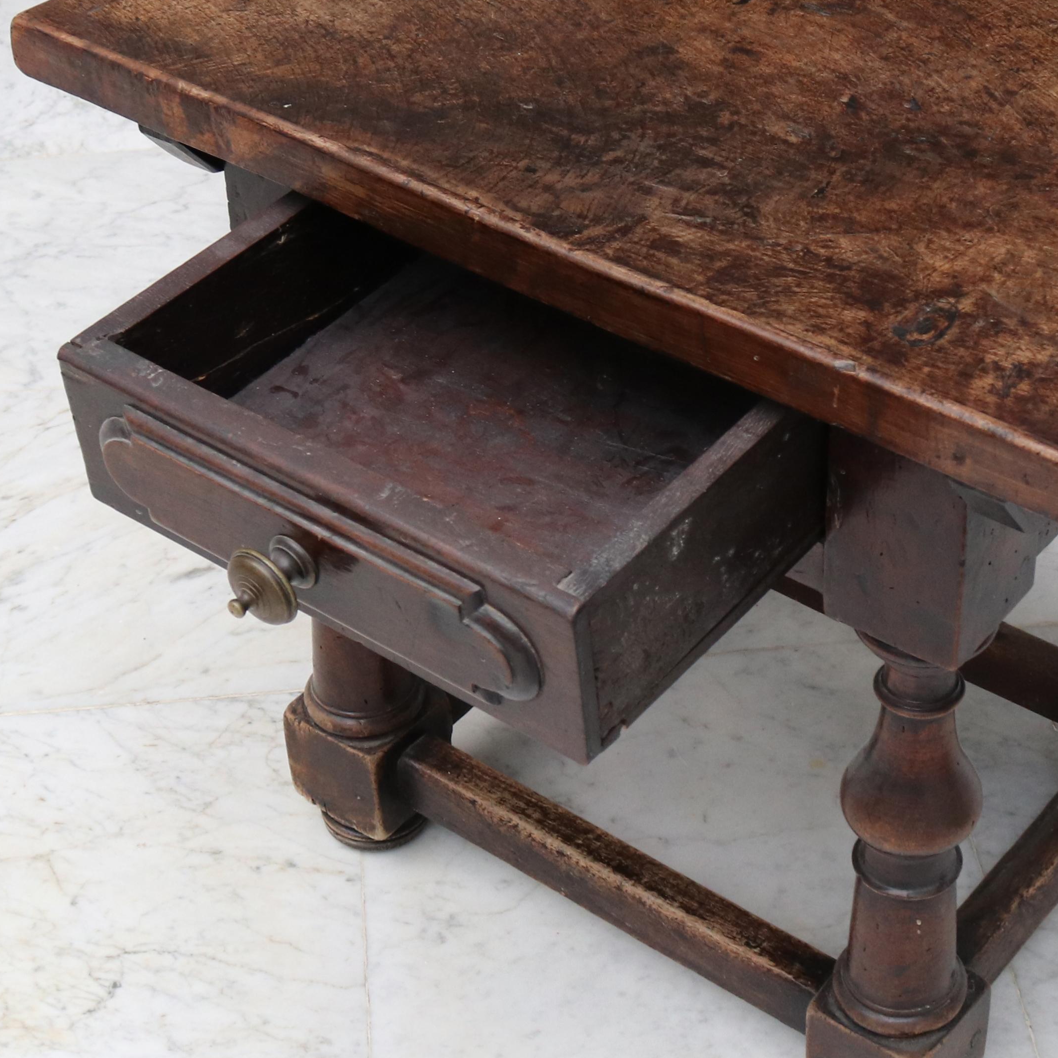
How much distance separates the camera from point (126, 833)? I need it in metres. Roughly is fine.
2.23 metres
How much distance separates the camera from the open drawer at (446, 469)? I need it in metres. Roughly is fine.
1.82 metres
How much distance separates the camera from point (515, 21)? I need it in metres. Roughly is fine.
1.93 metres
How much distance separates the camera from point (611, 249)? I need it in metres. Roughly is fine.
1.73 metres
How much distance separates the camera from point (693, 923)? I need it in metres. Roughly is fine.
2.04 metres
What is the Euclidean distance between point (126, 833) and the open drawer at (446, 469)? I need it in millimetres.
552 millimetres
